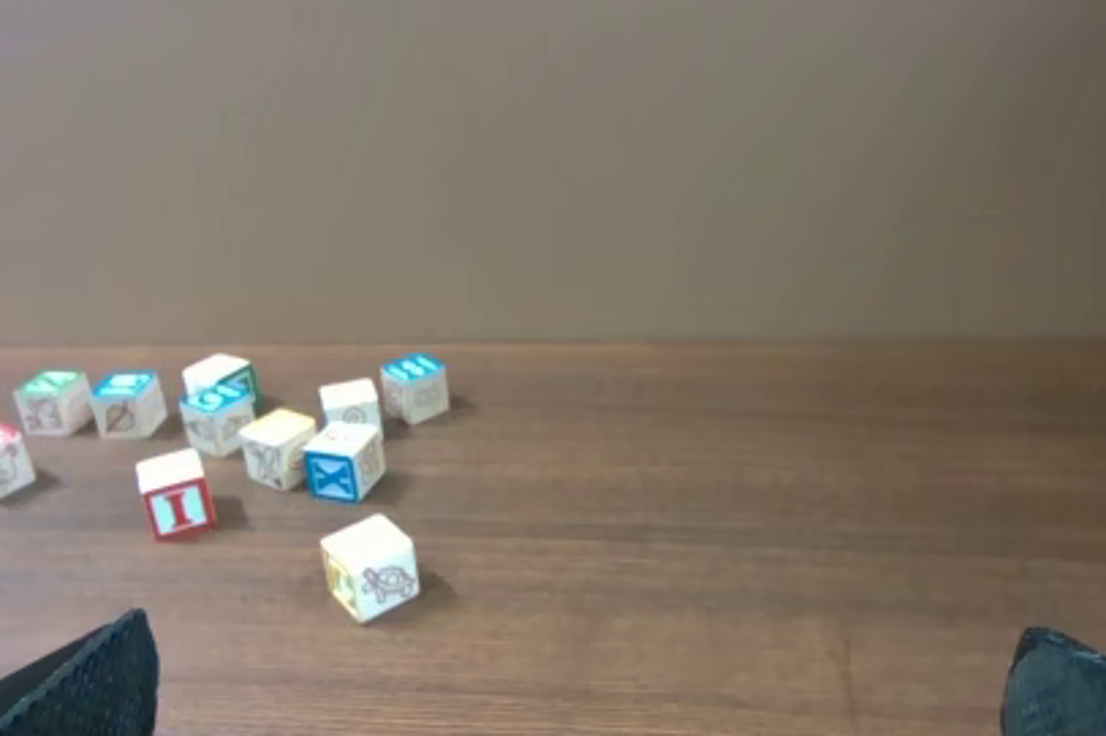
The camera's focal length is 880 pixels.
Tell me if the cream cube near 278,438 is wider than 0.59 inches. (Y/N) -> Y
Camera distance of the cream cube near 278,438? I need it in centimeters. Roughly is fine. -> 47 centimeters
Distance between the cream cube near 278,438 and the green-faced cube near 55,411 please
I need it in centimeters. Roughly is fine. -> 17 centimeters
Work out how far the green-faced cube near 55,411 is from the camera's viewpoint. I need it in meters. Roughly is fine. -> 0.53 meters
